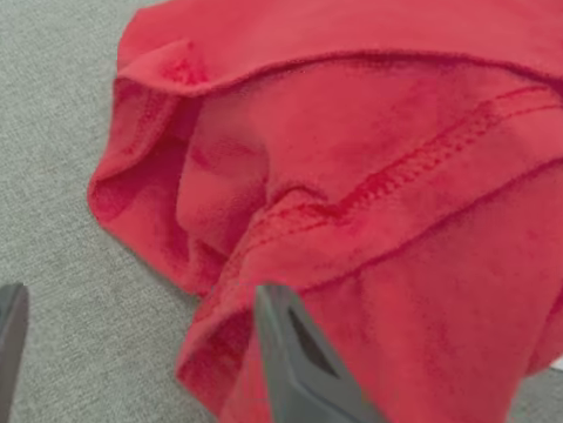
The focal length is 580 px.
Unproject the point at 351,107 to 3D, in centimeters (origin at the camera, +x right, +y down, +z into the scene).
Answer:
(1.4, -2.2, 13.3)

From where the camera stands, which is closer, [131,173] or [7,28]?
[131,173]

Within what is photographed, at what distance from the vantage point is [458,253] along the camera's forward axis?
5.17 inches

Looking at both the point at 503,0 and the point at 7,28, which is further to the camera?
the point at 7,28

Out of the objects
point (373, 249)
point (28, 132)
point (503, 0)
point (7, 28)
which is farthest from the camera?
point (7, 28)

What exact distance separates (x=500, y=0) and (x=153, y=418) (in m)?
0.14

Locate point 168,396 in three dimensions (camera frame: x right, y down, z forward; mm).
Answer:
(-31, 52, 158)

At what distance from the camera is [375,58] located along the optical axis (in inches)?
5.25

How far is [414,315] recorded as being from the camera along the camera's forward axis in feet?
0.44

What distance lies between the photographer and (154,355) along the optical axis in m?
0.16

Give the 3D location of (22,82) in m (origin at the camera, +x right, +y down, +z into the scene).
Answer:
(-0.107, -0.055, 0.226)

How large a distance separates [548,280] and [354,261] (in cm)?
3.6

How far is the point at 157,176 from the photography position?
18.4cm

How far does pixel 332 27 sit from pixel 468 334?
0.07m

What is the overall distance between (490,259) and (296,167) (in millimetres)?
43

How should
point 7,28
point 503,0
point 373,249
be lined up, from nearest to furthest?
point 373,249, point 503,0, point 7,28

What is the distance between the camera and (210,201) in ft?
0.50

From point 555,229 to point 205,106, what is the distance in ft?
0.27

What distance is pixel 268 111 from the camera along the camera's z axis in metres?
0.14

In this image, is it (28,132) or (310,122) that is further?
(28,132)

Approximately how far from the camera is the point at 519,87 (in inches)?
5.18

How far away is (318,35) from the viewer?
13.7 centimetres

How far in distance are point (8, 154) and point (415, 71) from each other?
5.67 inches
